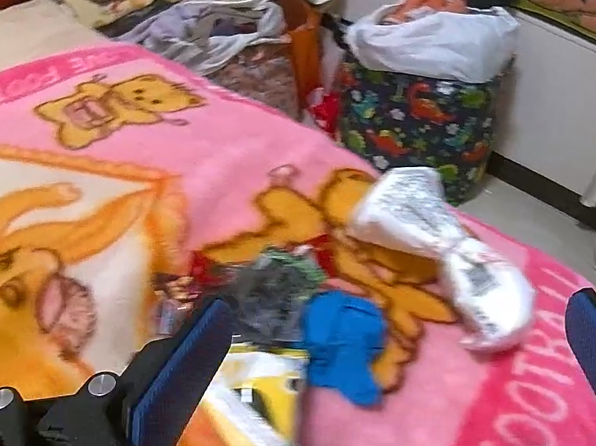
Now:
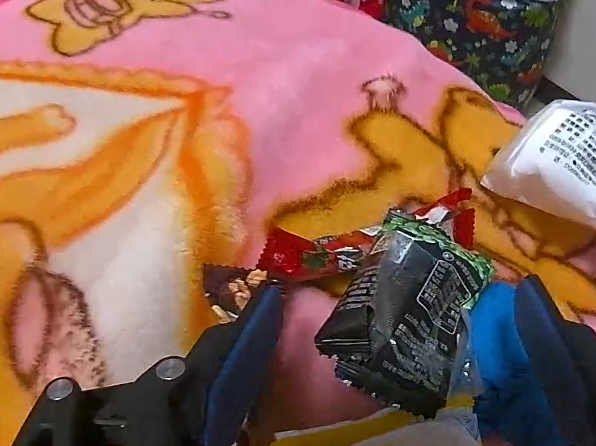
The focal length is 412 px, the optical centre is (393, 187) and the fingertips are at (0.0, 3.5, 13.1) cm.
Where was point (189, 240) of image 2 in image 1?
[148, 260]
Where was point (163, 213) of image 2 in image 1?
[134, 247]
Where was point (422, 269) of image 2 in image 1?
[269, 271]
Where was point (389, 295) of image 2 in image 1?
[246, 283]
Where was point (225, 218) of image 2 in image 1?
[170, 249]
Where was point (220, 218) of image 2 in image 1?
[167, 249]
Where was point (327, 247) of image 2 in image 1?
[225, 265]
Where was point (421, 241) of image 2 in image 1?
[277, 258]
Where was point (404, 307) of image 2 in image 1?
[255, 290]
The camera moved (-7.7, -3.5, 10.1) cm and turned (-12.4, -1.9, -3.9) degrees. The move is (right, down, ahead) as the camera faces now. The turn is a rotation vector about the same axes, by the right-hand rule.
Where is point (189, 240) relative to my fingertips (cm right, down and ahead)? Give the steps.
In image 1: (148, 260)
Lens distortion: too large to triangulate
Estimated depth ≈ 14.0 cm
Right of the camera ≈ -7.6 cm
Down from the camera ≈ 2.0 cm
Offset = (right, down, depth) - fingertips = (-7.6, 2.0, 14.0) - (0.0, 3.5, 13.1) = (-7.6, -1.5, 0.9) cm
Would closing now pinch that exact spot? no
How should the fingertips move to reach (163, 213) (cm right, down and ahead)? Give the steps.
In image 1: (134, 247)
Lens distortion: too large to triangulate
Estimated depth ≈ 14.2 cm
Right of the camera ≈ -9.0 cm
Down from the camera ≈ 1.0 cm
Offset = (right, down, depth) - fingertips = (-9.0, 1.0, 14.2) - (0.0, 3.5, 13.1) = (-9.0, -2.5, 1.1) cm
Would closing now pinch that exact spot? no
